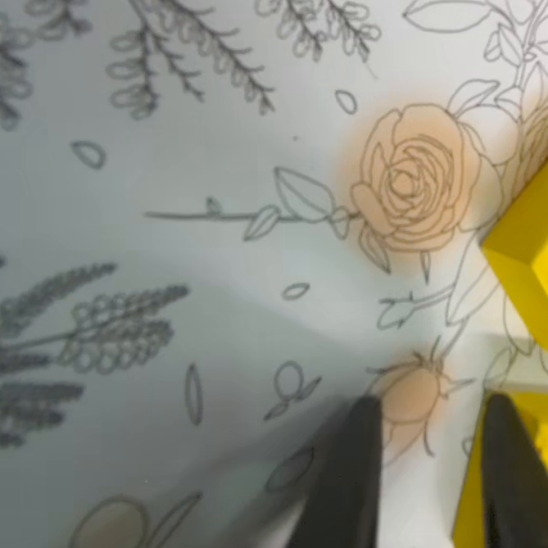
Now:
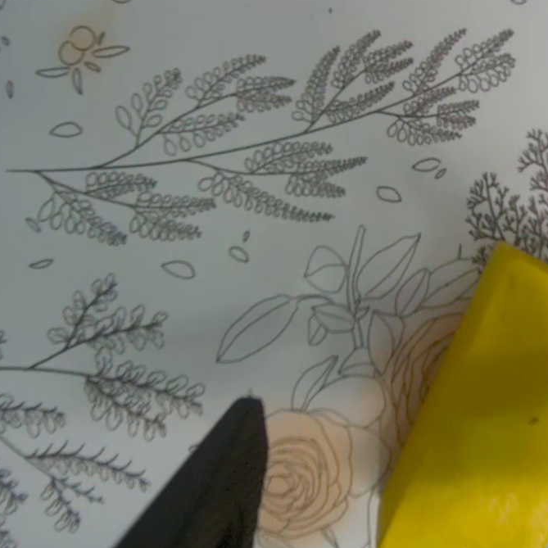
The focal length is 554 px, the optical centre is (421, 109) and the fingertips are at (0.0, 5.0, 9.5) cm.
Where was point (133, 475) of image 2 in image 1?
[259, 87]
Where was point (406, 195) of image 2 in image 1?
out of view
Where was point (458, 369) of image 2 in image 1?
out of view
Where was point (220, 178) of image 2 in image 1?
out of view
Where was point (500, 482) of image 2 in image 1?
out of view
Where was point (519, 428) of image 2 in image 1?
out of view
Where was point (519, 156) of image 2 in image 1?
out of view
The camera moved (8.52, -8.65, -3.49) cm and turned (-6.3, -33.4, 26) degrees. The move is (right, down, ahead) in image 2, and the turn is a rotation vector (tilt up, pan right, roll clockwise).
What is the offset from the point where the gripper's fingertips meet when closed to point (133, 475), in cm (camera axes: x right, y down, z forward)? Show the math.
Match in image 1: (259, 87)
Lens distortion: small
Without the rotation = (259, 87) rotated by (6.3, 33.4, -26) degrees = (573, 25)
Parallax in y = 25 - 475 = -450 px
Pixels from centre = 25 - 109 = -84 px
Depth = (focal length * move down - pixels from centre * move ahead) / parallax = (554 * (-8.65) - (-84) * (-3.49)) / (-450) = (-4792.1 - 293.16) / (-450) = -5085.26 / (-450) = 11.3 cm
Right of the camera ≈ -5.9 cm
Down from the camera ≈ 7.0 cm
From the fingertips = (right, down, depth) - fingertips = (-5.9, 7.0, 11.3) - (0.0, 5.0, 9.5) = (-5.9, 2.0, 1.8) cm
Between the fingers? no
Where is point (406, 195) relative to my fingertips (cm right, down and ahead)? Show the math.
Match in image 1: out of view, so can't triangulate
Estimated depth ≈ 12.1 cm
Right of the camera = (x - centre x) * depth / focal length = (406 - 421) * 12.1 / 554 = -0.3 cm
Down from the camera = (y - centre y) * depth / focal length = (195 - 109) * 12.1 / 554 = 1.9 cm
From the fingertips = (right, down, depth) - fingertips = (-0.3, 1.9, 12.1) - (0.0, 5.0, 9.5) = (-0.3, -3.1, 2.6) cm
Between the fingers? no
